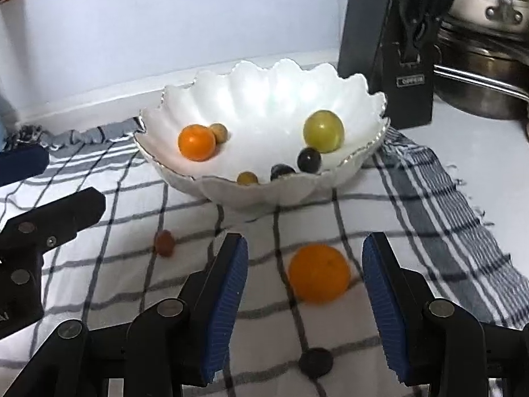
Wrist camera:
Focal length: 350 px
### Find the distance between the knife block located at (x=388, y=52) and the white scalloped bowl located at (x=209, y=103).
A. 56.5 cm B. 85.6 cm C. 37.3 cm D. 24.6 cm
D

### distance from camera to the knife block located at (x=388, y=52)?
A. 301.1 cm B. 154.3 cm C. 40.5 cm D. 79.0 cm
C

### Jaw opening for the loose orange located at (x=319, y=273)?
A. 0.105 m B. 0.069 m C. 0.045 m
C

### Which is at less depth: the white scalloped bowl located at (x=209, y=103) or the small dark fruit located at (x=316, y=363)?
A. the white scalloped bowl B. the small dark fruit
B

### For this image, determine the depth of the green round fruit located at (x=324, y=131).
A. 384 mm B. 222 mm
A

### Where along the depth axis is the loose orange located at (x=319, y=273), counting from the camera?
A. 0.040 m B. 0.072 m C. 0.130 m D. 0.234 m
D

